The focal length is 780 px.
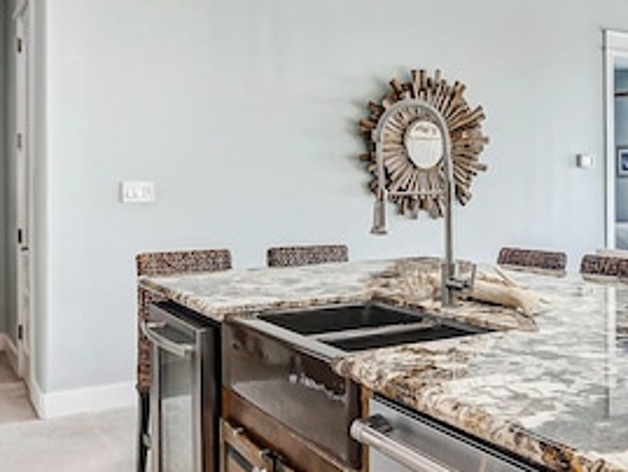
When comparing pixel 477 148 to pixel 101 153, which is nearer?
pixel 101 153

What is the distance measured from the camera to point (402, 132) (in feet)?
17.5

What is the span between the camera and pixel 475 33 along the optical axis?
220 inches

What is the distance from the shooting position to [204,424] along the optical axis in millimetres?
2224

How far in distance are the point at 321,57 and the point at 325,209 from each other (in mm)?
972

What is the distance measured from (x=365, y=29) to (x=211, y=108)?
1.18 meters

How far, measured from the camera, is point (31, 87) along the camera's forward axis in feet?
16.1

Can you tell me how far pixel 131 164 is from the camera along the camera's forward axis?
4647 mm

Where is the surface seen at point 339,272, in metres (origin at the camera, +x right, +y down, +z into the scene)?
(0.10, 0.13, 2.88)

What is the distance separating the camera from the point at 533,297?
5.98 feet

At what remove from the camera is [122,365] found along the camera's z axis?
4693 millimetres

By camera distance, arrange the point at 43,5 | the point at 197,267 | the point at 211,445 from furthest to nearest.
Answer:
the point at 43,5 → the point at 197,267 → the point at 211,445

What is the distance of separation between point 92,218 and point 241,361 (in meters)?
2.74

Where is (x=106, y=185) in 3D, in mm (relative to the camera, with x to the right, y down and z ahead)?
(-1102, -278, 4593)

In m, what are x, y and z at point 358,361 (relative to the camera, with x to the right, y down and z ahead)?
(0.08, 0.21, 1.36)

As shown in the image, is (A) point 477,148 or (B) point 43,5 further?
(A) point 477,148

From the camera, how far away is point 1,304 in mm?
6495

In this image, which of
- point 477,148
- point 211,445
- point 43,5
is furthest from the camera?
point 477,148

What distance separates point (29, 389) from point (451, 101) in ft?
10.6

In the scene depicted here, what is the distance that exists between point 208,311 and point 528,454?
52.0 inches

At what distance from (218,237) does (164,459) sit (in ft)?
7.53

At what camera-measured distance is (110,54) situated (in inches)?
179

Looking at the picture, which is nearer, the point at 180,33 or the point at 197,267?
the point at 197,267
